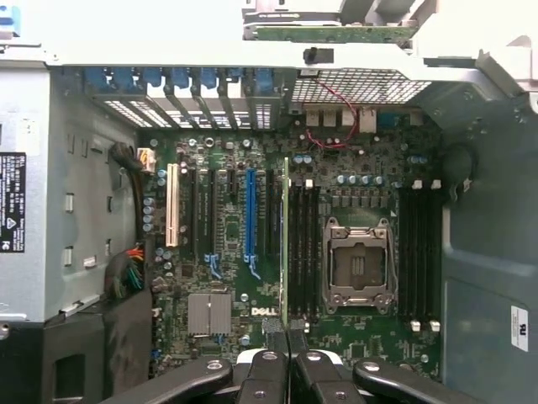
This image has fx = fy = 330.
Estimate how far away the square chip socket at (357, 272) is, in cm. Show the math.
Actual span ~ 8.3 cm
Edge pixels: (357, 305), (359, 227)
Apparent span = sqrt((359 - 357)**2 + (305 - 227)**2) = 78 px
Distance from the camera = focal length * actual span / apparent span = 330 * 8.3 / 78 = 35.1 cm
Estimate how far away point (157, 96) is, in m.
0.255
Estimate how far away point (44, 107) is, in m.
0.212
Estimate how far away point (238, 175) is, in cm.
35.7
